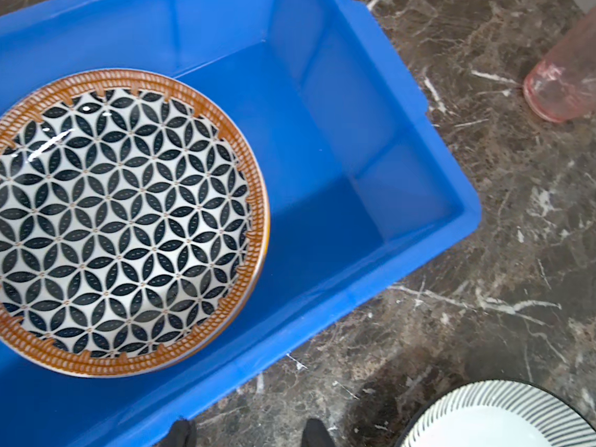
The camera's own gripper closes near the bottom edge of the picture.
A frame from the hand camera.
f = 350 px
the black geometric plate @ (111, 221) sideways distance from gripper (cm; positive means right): -9.9
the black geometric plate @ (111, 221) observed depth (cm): 26.4
